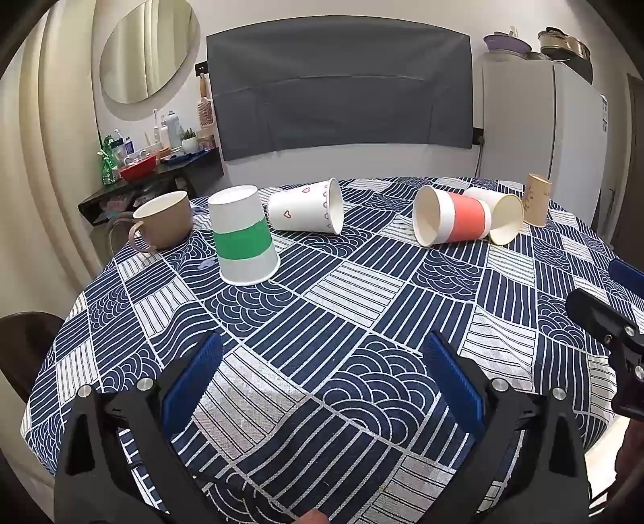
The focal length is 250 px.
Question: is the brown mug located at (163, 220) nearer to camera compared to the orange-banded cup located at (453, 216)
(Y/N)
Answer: N

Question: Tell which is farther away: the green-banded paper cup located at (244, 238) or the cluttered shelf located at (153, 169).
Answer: the cluttered shelf

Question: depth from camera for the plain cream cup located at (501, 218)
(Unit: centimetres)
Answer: 27.5 centimetres

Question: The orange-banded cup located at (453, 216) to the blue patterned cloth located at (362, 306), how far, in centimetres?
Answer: 14.6 centimetres

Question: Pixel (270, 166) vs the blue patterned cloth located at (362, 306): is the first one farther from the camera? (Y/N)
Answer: Y

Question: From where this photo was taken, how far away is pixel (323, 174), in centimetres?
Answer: 102.4 centimetres

